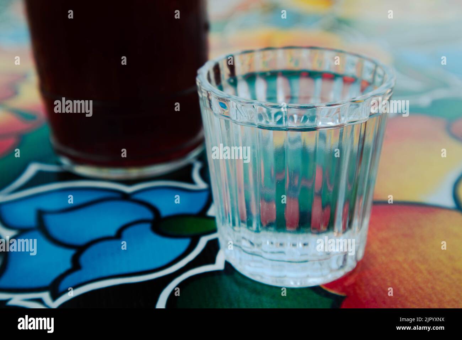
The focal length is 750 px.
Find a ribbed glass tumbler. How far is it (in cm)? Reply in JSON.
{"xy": [293, 158], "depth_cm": 21.6}
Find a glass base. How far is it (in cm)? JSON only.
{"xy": [289, 256], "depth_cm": 22.4}
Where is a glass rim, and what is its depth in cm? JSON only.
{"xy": [306, 105], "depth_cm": 20.6}
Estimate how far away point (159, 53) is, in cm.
27.8
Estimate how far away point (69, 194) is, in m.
0.282
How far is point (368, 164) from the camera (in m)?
0.225
